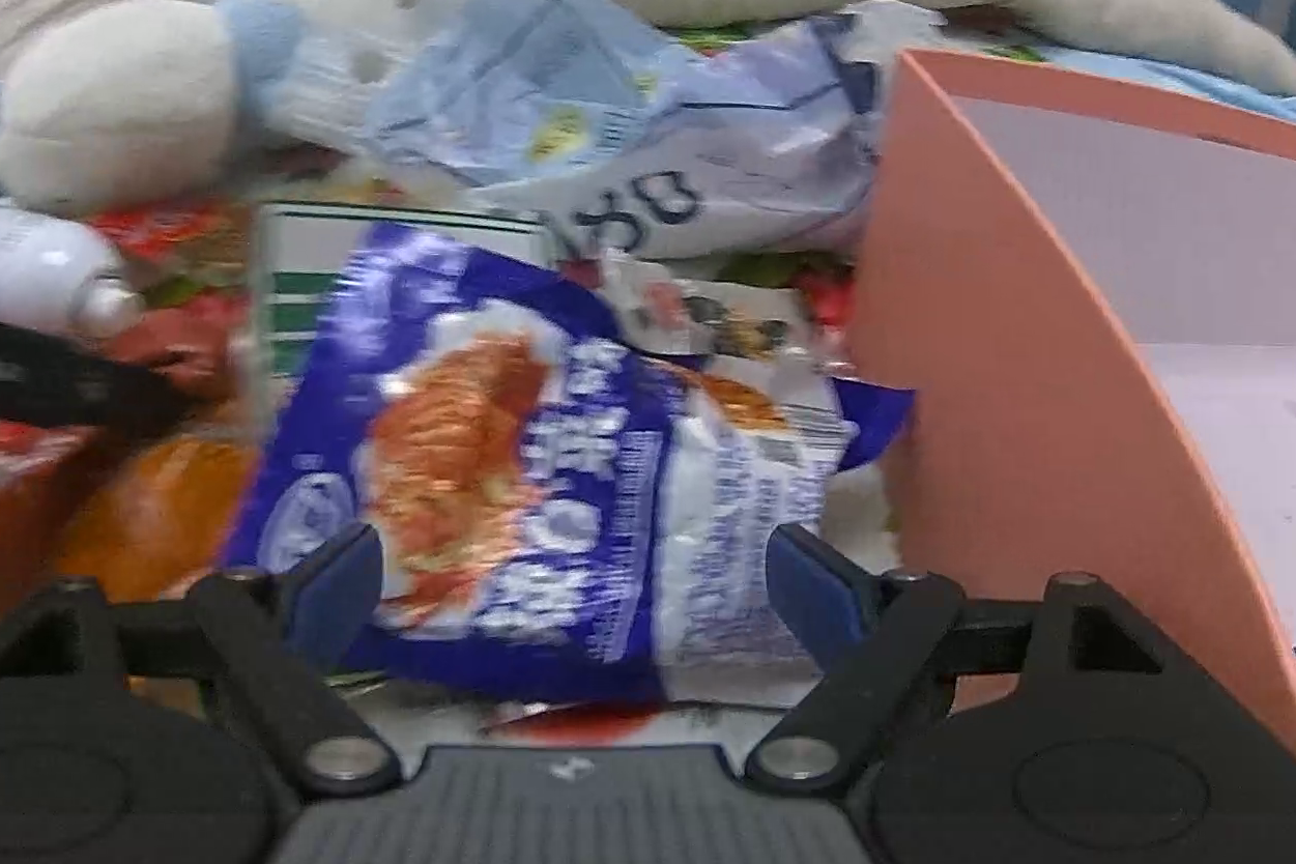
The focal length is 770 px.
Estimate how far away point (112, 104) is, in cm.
27.6
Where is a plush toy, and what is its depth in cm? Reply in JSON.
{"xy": [134, 102], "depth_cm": 28.0}
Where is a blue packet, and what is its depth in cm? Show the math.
Location: (571, 499)
Opposite edges: (494, 694), (617, 329)
Apparent span = sqrt((617 - 494)**2 + (694 - 329)**2) = 385 px
Actual span ~ 9.8 cm
Distance from the camera = focal length * actual span / apparent span = 770 * 9.8 / 385 = 19.6 cm
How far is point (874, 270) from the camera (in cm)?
24.2
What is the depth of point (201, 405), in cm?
21.2
